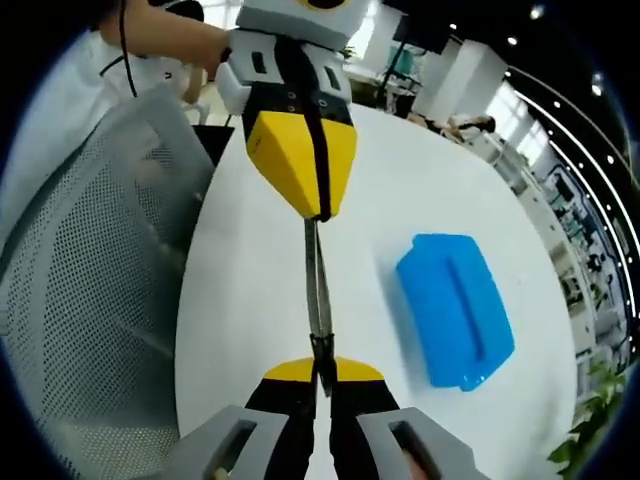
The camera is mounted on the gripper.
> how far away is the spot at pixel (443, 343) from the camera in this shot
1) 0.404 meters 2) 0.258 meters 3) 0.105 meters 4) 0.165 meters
4
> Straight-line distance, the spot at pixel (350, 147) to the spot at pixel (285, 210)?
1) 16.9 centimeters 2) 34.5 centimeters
1
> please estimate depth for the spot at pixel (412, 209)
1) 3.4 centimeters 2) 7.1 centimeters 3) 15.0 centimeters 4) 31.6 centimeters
4
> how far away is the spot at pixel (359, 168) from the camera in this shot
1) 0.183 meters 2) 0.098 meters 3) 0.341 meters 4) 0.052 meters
3
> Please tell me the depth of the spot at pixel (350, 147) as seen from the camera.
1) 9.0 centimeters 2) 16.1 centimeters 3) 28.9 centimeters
1
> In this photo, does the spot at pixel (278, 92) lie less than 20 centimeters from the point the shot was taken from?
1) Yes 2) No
1
